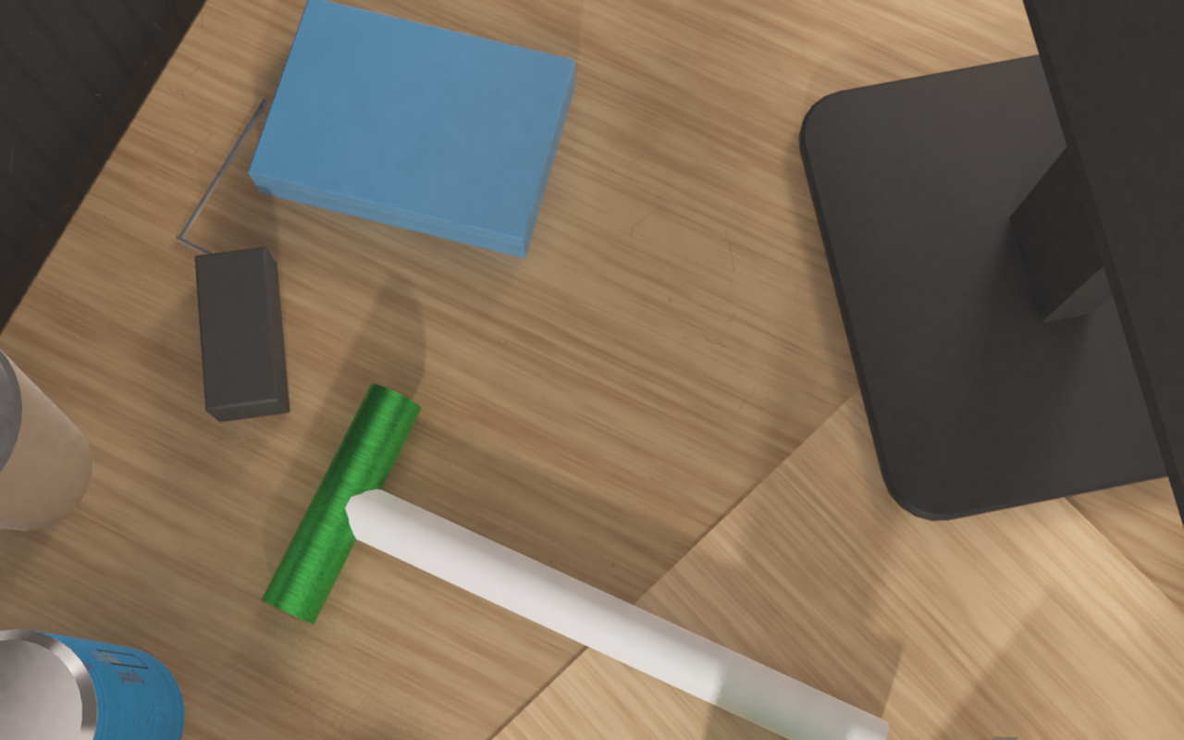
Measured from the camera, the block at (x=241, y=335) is six hundred forty-five millimetres away.
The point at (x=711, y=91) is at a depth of seven hundred five millimetres.
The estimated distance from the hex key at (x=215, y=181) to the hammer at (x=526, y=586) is two hundred fifty-nine millimetres.
